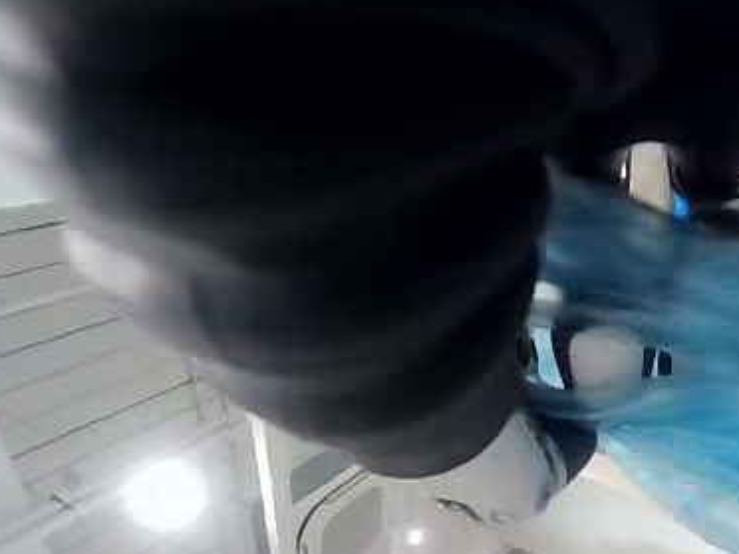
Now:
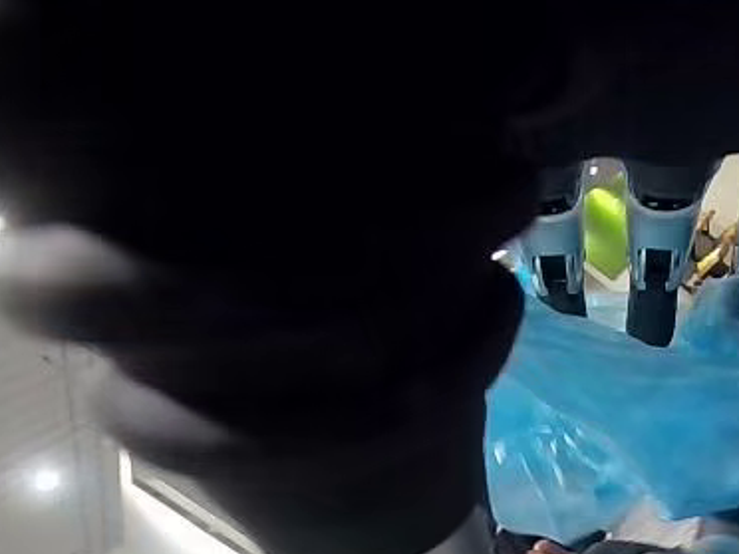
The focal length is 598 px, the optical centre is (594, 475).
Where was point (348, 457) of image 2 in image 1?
on the gripper
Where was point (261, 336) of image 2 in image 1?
on the gripper
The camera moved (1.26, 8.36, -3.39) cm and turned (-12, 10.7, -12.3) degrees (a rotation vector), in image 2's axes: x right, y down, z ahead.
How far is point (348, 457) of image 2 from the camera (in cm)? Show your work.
In image 1: it moves with the camera, so can't triangulate
Depth by eye ≈ 6.5 cm
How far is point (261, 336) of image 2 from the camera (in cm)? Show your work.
In image 1: it moves with the camera, so can't triangulate
Depth by eye ≈ 5.2 cm
